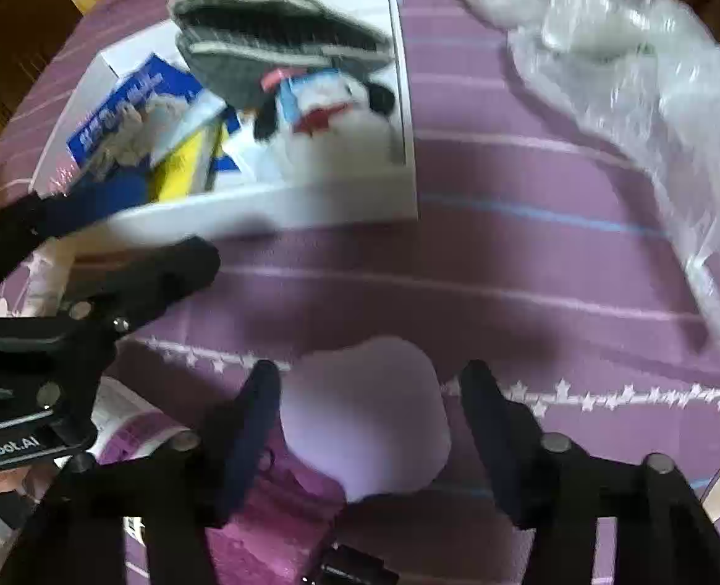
What's the distance to the spot at (534,81) from the camera position?
=> The spot at (534,81) sits about 15.8 cm away.
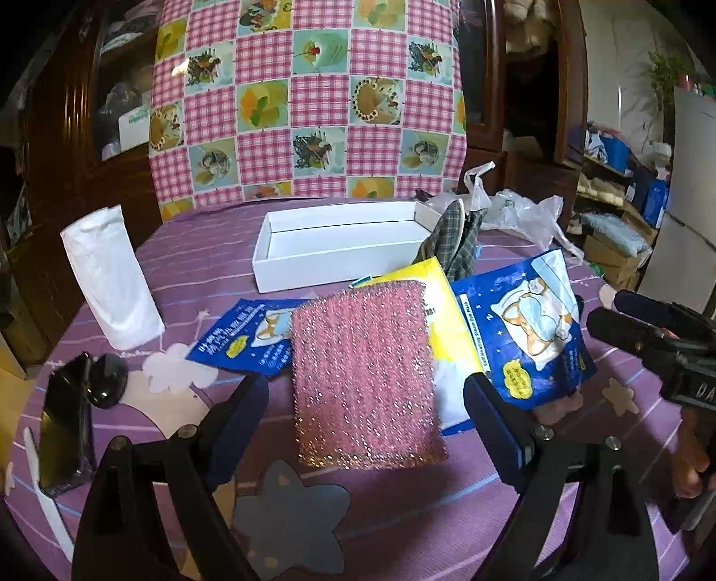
What's the distance to the spot at (334,281) from the camera position?
=> The spot at (334,281) sits about 30.2 cm away.
